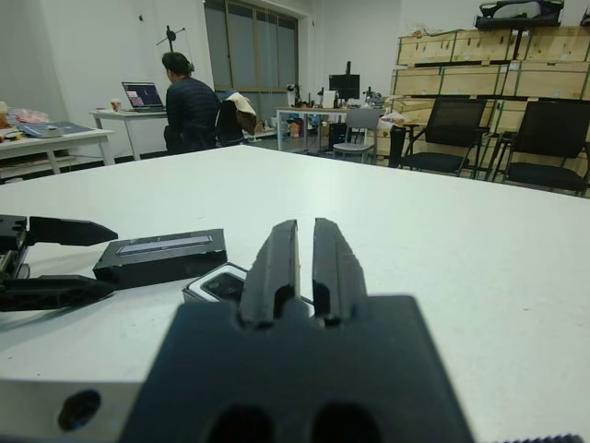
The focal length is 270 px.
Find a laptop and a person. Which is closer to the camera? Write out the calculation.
Laptop: at (146, 95), depth ≈ 287.2 cm
Person: at (192, 113), depth ≈ 219.9 cm
Comparison: 219.9 < 287.2
Closer to the camera: person
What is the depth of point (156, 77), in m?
3.42
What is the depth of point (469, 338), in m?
0.20
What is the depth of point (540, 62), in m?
2.12
